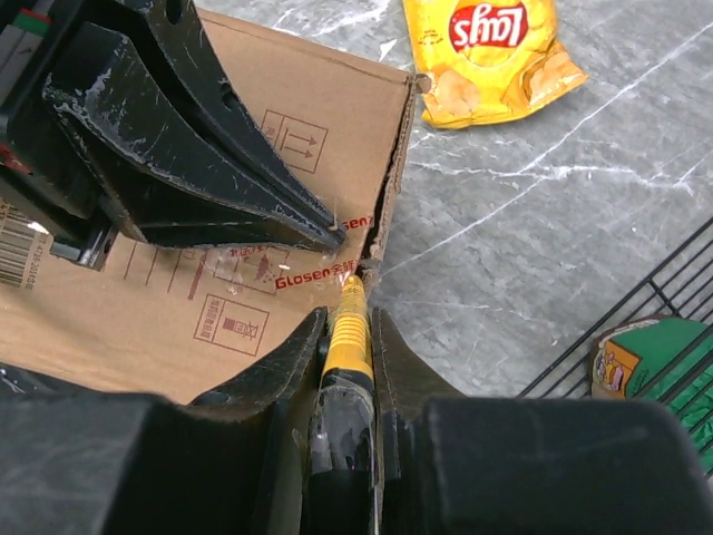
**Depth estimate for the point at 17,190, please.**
11.9 cm

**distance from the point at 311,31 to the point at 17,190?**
41.8 cm

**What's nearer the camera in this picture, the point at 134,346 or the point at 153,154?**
The point at 153,154

